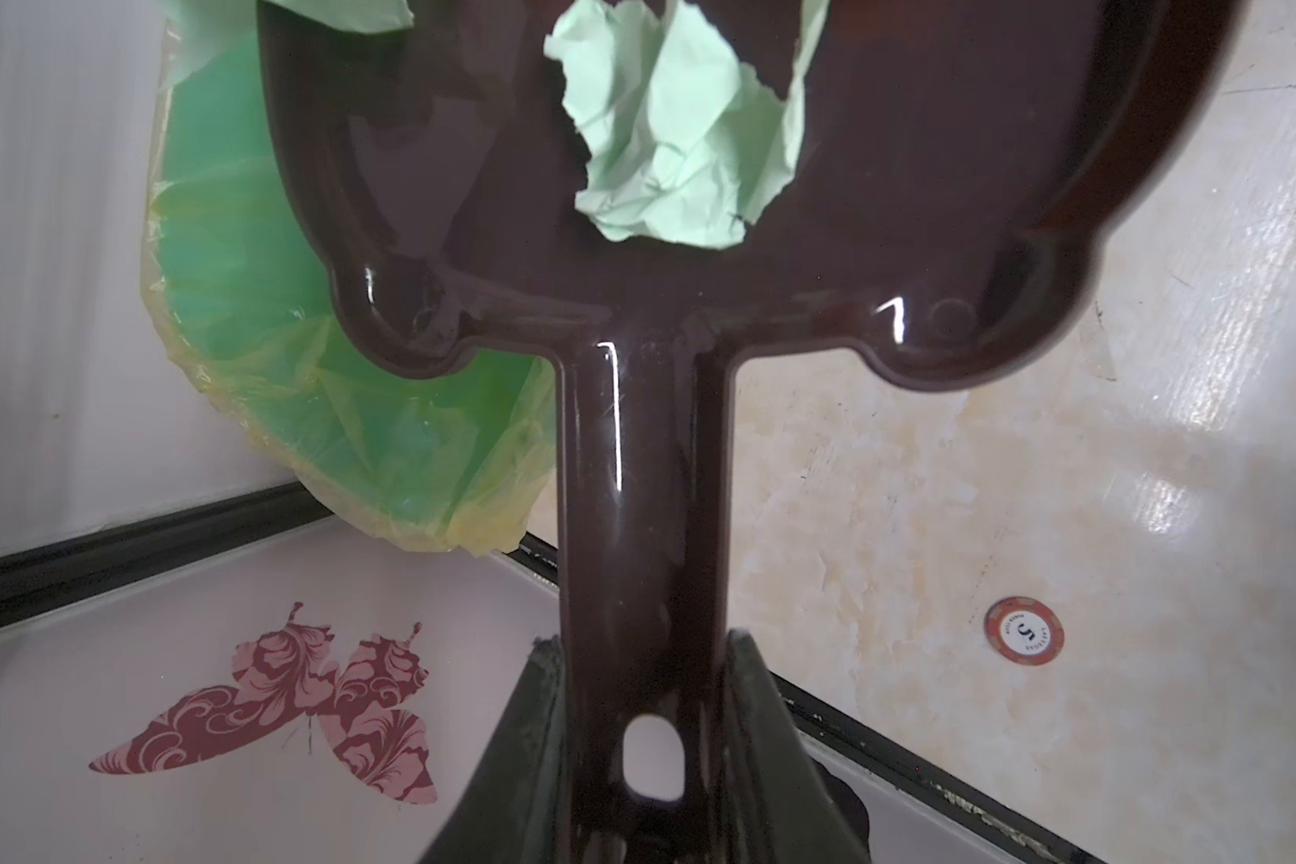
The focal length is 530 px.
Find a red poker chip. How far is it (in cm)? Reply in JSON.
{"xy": [1025, 634], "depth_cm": 32.9}
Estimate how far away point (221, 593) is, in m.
0.397
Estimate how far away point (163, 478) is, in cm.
40.9
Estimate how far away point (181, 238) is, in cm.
22.5
